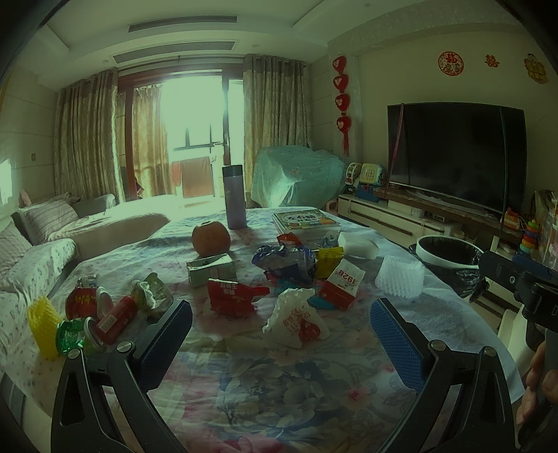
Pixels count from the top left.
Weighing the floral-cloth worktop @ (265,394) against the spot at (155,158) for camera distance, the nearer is the floral-cloth worktop @ (265,394).
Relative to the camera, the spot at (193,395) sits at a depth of 7 inches.
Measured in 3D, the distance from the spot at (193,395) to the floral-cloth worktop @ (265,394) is 3 inches.
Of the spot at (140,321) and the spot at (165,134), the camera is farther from the spot at (165,134).
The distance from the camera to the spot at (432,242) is 20 inches.
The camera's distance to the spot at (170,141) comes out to 114 inches.
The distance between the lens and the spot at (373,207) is 65 inches.
